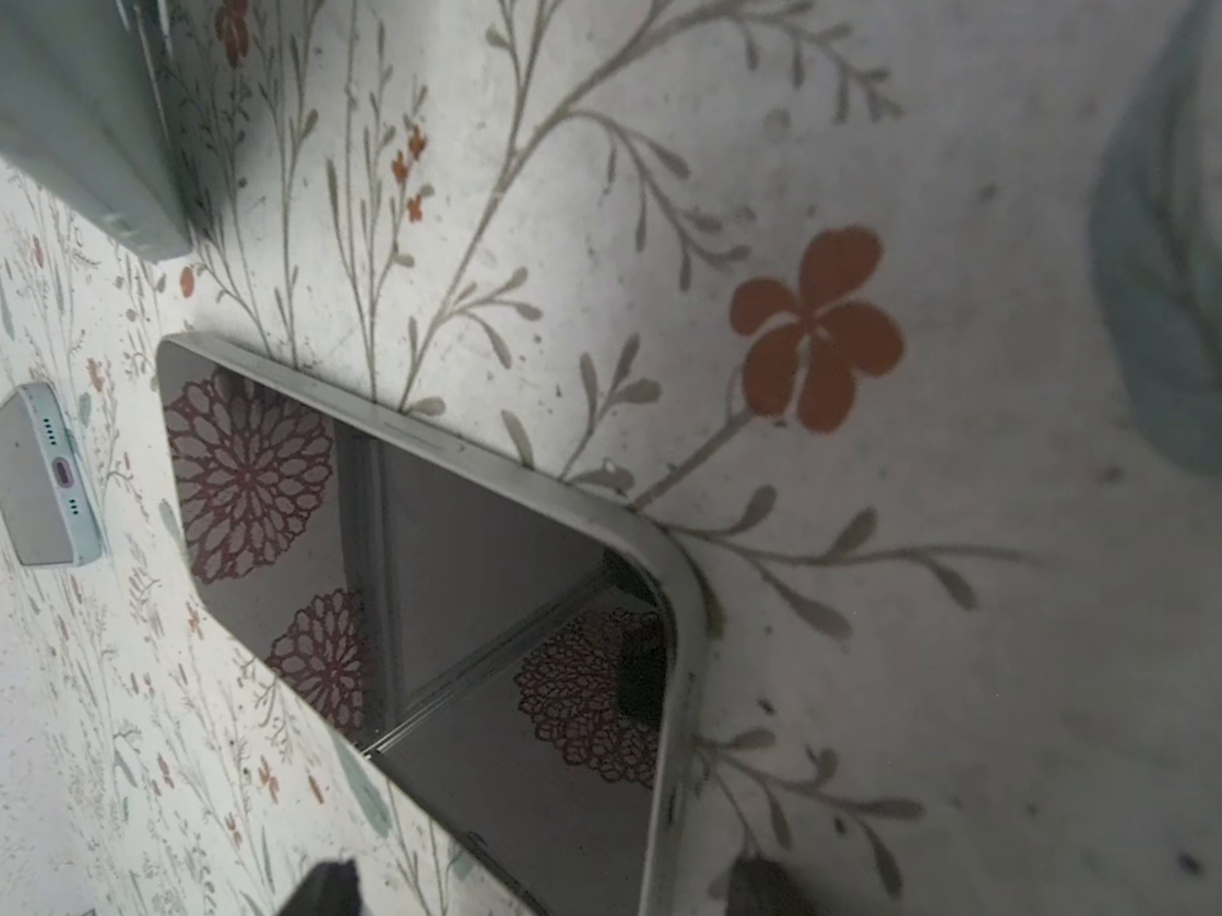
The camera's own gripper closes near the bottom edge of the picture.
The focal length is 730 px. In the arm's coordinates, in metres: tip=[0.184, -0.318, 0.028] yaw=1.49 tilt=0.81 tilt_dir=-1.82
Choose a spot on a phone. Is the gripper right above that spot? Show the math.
Phone: pixel (470, 609)
Going straight down, the gripper lands at: (625, 828)
Offset right in the picture ≈ -0.034 m
Offset up in the picture ≈ 0.020 m
Picture right, in the arm's axes = (cos(yaw), sin(yaw)) = (cos(1.49), sin(1.49)) = (0.081, 0.997)
Picture up, in the arm's axes = (-sin(yaw), cos(yaw)) = (-0.997, 0.081)
Move = offset right × picture right + offset up × picture up = -0.034 × (0.081, 0.997) + 0.020 × (-0.997, 0.081) = (-0.023, -0.032) m
Target = tip + move = (0.184, -0.318) + (-0.023, -0.032) = (0.161, -0.350) m
Distance to move = √((-0.023)² + (-0.032)²) = 0.039 m
Lined up (within 0.02 m)? 0.039 ≥ 0.02, so no
